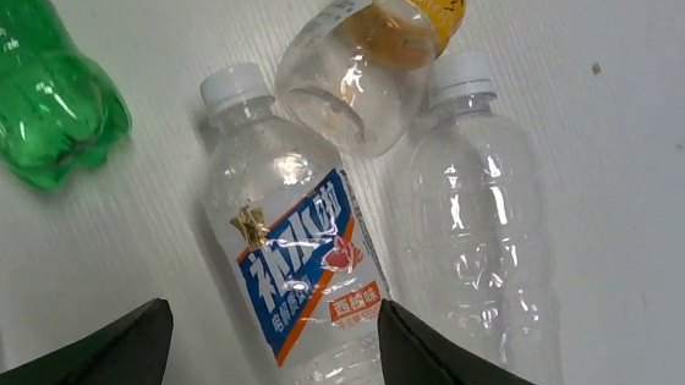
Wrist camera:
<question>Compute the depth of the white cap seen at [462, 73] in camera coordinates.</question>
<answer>22.7 cm</answer>
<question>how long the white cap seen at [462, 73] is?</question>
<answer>2.9 cm</answer>
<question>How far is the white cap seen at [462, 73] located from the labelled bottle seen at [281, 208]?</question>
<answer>11.4 cm</answer>
